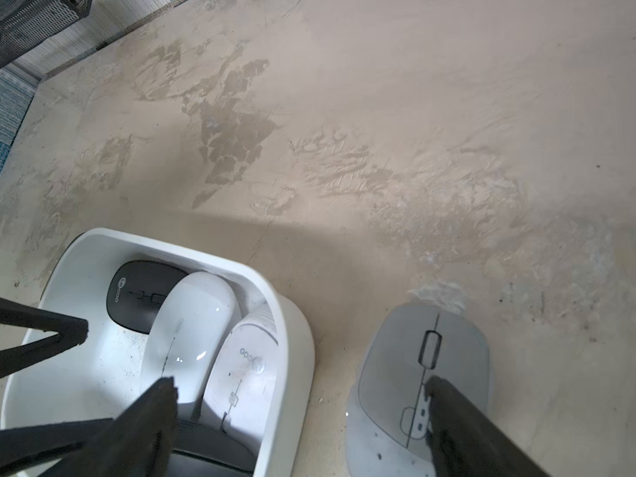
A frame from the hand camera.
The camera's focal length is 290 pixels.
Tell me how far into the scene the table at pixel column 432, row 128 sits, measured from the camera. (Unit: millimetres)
I'd say 225 mm.
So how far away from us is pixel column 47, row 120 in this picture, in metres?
0.540 m.
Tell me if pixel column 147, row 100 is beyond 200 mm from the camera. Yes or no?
Yes.
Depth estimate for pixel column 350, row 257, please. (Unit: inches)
Its depth is about 8.7 in.
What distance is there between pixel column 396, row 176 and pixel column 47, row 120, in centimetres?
Approximately 68.8 cm.
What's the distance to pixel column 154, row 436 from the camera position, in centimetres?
Around 8.3 cm.
